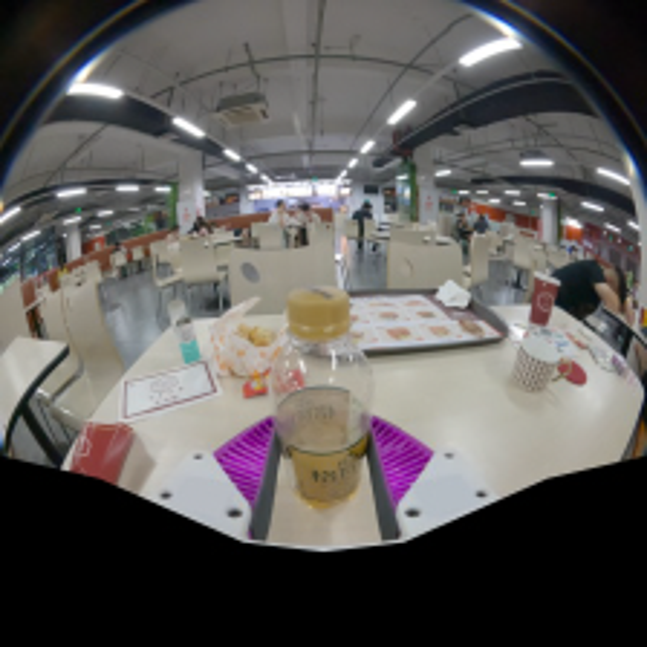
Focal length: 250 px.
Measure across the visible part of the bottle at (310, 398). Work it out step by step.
Physical span ≈ 4.3 cm
Endpoints: (275, 403), (370, 391)
Apparent span = sqrt((370 - 275)^2 + (403 - 391)^2) = 96 px
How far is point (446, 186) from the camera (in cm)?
662.0
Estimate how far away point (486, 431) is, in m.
0.231
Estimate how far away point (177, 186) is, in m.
5.506
